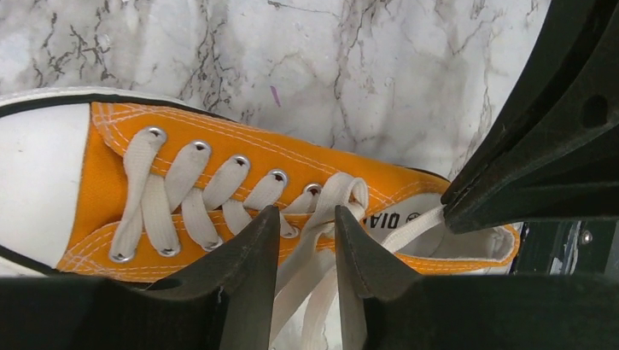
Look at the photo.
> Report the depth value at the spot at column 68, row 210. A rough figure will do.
As far as I can tell, the spot at column 68, row 210 is 13 cm from the camera.
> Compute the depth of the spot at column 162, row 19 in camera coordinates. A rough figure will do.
Relative to the camera, the spot at column 162, row 19 sits at a depth of 18 cm.
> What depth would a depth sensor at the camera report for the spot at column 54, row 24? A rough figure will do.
The distance between the camera and the spot at column 54, row 24 comes out to 16 cm.
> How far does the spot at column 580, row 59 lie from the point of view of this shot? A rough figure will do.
As far as I can tell, the spot at column 580, row 59 is 10 cm from the camera.
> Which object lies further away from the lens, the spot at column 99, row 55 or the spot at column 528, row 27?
Of the spot at column 99, row 55 and the spot at column 528, row 27, the one farther from the camera is the spot at column 528, row 27.
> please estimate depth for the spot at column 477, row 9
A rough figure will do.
The z-distance from the camera to the spot at column 477, row 9 is 26 cm.
